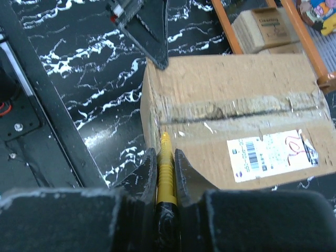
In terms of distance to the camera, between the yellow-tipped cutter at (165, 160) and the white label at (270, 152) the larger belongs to the white label.
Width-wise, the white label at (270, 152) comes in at 5.2 cm.
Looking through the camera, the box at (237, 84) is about 28.4 cm away.
